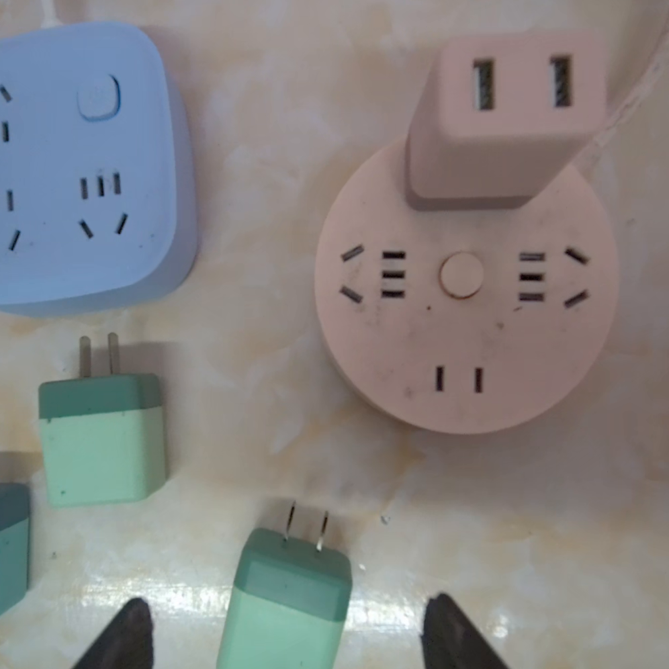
In a mirror-image copy of this photo, is the pink round strip near x=466, y=297 to the right or left of the green plug near x=281, y=633? Answer in JSON. Answer: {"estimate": "left"}
With the camera turning rightward, would whatever is at the centre of the current view leave the shot earlier or later than the pink adapter near x=504, y=115? Answer in JSON. Answer: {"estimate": "earlier"}
Which way should a wrist camera swing, right or left, to re-center its view from the green plug near x=281, y=633 to the pink adapter near x=504, y=115? Answer in JSON. Answer: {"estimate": "right"}
Suppose the image is rotated 180 degrees. Which of the green plug near x=281, y=633 or the pink adapter near x=504, y=115 would end up nearer the top edge? Answer in JSON. Answer: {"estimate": "the green plug"}
A horizontal line sweeps up the photo from the bottom edge. Which of the green plug near x=281, y=633 or the pink round strip near x=466, y=297 does it touch first? Answer in JSON. Answer: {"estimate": "the green plug"}
